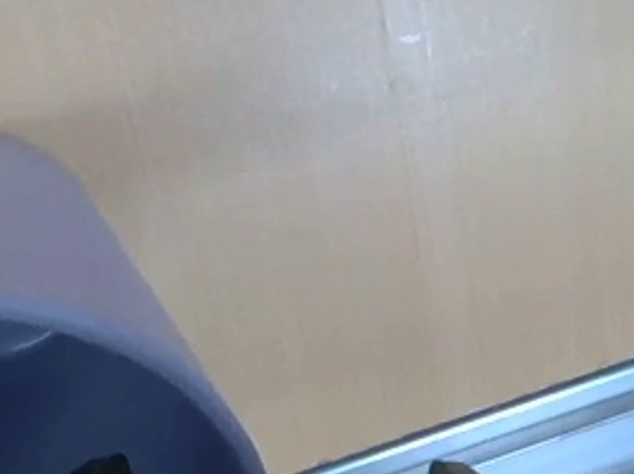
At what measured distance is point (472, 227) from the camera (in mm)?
267

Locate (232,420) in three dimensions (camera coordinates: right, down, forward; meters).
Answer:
(-0.011, 0.024, 0.117)

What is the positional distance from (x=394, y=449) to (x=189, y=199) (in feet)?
0.348

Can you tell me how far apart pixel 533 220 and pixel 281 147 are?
0.263 feet

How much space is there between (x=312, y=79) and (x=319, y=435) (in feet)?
0.348

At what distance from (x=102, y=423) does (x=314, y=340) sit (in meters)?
0.086

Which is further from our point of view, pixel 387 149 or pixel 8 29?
pixel 387 149

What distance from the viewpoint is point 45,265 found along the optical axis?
0.117m

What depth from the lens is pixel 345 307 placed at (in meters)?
0.264

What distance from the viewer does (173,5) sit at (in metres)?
0.223

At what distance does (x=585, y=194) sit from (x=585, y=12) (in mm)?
51

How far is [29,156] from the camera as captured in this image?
209mm

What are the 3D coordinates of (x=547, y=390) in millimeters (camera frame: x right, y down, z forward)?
(75, 50, 297)

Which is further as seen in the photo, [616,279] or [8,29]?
[616,279]

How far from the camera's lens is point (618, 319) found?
0.295 meters

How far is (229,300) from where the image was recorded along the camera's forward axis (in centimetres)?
25.3

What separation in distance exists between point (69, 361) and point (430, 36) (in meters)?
0.122

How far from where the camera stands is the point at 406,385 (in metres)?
0.280

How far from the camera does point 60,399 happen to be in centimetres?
21.0

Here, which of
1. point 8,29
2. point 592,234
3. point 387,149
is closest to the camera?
point 8,29

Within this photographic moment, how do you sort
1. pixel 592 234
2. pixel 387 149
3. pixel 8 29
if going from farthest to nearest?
pixel 592 234, pixel 387 149, pixel 8 29

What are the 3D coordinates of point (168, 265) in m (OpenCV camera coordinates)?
(-0.039, 0.008, 0.244)
